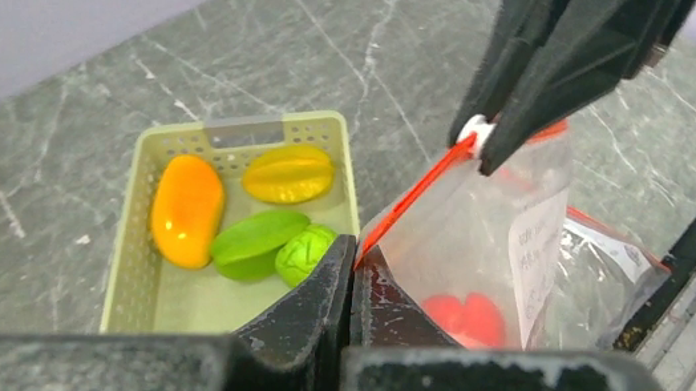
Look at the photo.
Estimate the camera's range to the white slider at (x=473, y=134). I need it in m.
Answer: That's 0.194 m.
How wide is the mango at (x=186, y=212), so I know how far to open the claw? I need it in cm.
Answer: It measures about 6.5 cm.
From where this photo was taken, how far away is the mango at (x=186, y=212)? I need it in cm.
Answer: Roughly 50.1 cm.
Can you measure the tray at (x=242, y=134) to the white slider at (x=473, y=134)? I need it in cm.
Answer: Estimated: 39.0 cm.
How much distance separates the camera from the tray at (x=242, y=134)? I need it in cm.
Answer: Roughly 54.0 cm.
